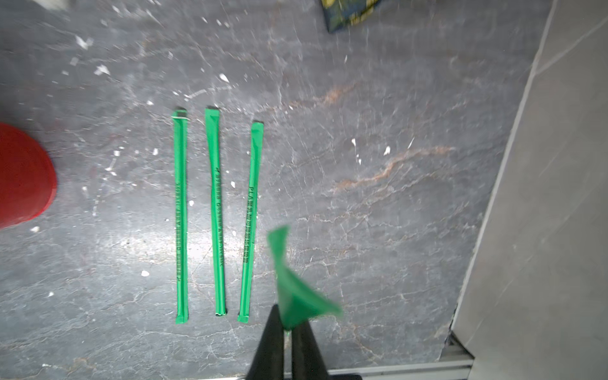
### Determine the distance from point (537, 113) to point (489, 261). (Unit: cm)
22.5

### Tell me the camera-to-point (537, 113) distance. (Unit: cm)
32.6

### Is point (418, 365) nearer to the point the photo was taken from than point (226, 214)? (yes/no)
no

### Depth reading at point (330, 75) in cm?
24.6

